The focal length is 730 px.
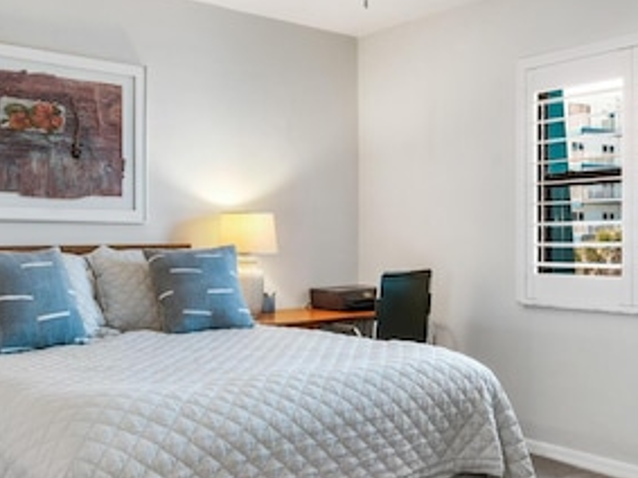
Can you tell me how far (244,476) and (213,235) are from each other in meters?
2.67

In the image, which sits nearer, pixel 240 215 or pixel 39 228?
pixel 39 228

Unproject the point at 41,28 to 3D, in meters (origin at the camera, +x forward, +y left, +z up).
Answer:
(3.62, 1.41, 1.06)

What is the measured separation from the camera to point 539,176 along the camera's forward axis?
4.23 meters

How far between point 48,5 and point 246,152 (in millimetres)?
1429

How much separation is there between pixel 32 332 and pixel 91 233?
1242 millimetres

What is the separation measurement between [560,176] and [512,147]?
12.9 inches

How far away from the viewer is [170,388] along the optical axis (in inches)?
74.1

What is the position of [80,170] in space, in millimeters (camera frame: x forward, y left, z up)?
(3672, 1241, 355)

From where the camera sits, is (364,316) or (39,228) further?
(364,316)

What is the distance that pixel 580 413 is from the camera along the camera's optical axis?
402 cm

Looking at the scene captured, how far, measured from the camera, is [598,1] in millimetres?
4029

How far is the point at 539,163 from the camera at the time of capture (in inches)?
167

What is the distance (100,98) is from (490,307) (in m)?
2.50

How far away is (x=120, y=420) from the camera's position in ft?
5.28

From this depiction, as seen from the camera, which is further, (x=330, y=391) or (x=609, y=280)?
(x=609, y=280)

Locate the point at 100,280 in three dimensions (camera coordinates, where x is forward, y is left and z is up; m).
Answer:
(3.20, 1.00, -0.19)

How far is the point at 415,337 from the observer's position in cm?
409

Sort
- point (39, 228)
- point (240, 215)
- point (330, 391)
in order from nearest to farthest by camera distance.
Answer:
point (330, 391), point (39, 228), point (240, 215)

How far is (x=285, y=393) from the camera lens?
6.49ft

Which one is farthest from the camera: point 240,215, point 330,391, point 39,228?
point 240,215

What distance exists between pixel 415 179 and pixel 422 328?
1.12m

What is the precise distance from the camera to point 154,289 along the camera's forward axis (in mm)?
3225
